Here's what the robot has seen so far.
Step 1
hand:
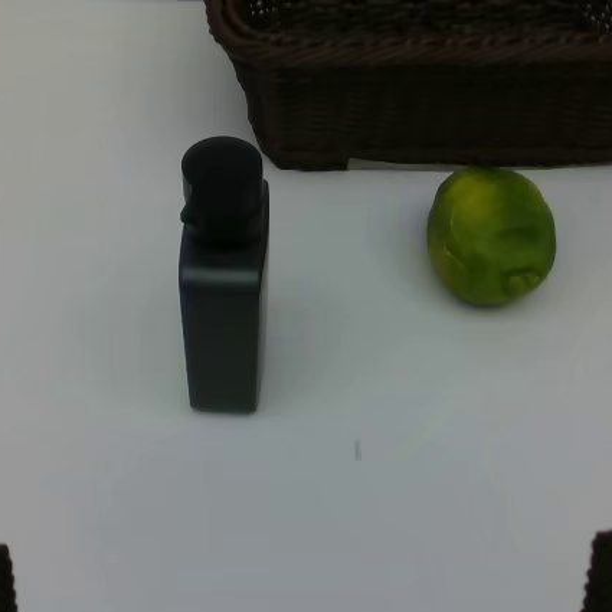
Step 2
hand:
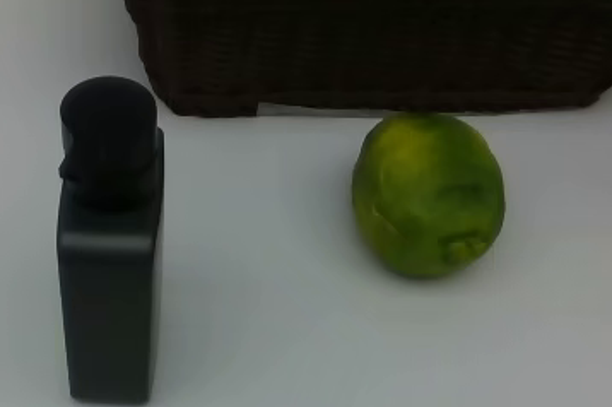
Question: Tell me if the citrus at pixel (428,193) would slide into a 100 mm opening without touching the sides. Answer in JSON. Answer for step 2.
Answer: {"estimate": true}

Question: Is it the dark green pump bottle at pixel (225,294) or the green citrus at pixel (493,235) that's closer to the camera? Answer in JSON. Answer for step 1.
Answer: {"estimate": "dark green pump bottle"}

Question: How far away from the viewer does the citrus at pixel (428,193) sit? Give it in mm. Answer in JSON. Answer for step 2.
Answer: {"estimate_mm": 445}

